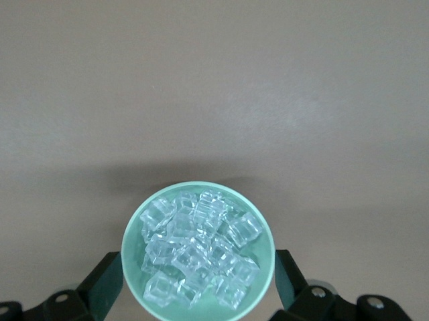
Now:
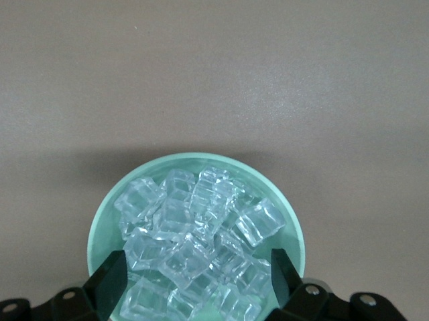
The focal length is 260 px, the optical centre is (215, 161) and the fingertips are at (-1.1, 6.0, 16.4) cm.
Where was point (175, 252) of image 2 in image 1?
[183, 252]
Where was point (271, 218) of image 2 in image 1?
[252, 227]
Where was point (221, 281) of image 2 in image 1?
[216, 273]
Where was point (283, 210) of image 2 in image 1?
[260, 222]
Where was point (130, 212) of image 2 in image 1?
[151, 223]
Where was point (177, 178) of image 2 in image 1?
[184, 198]
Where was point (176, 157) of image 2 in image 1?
[183, 184]
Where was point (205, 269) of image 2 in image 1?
[204, 264]
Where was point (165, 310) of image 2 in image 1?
[175, 294]
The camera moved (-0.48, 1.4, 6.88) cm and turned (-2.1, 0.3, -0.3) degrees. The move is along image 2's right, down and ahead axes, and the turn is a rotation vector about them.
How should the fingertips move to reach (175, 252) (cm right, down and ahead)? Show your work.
Same point in image 1: (183, 252)
Lens distortion: small
With the camera's turn undone = (183, 252) rotated by (2.1, -0.3, 0.3) degrees = (182, 241)
Shift in y = 241 - 252 = -11 px
Pixels from centre = 241 - 161 = 80 px
Depth = (focal length * move down - pixels from centre * move ahead) / shift = (260 * 1.4 - 80 * 6.88) / (-11) = (364 - 550.4) / (-11) = -186.4 / (-11) = 16.9 cm
Right of the camera = (x - centre x) * depth / focal length = (175 - 215) * 16.9 / 260 = -2.6 cm
Down from the camera = (y - centre y) * depth / focal length = (252 - 161) * 16.9 / 260 = 5.9 cm
From the fingertips = (right, down, depth) - fingertips = (-2.6, 5.9, 16.9) - (-1.1, 6.0, 16.4) = (-1.5, -0.1, 0.5) cm
Is that point where the fingertips would close? maybe
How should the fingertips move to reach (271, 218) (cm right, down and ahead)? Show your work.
Same point in image 1: (252, 227)
Lens distortion: small
With the camera's turn undone = (252, 227) rotated by (2.1, -0.3, 0.3) degrees = (250, 217)
Shift in x = 250 - 271 = -21 px
Pixels from centre = 250 - 215 = 35 px
Depth = (focal length * move right - pixels from centre * move ahead) / shift = (260 * (-0.48) - 35 * 6.88) / (-21) = (-124.8 - 240.8) / (-21) = -365.6 / (-21) = 17.4 cm
Right of the camera = (x - centre x) * depth / focal length = (271 - 215) * 17.4 / 260 = 3.7 cm
Down from the camera = (y - centre y) * depth / focal length = (218 - 161) * 17.4 / 260 = 3.8 cm
From the fingertips = (right, down, depth) - fingertips = (3.7, 3.8, 17.4) - (-1.1, 6.0, 16.4) = (4.8, -2.2, 1.0) cm
Is that point where the fingertips would close? no
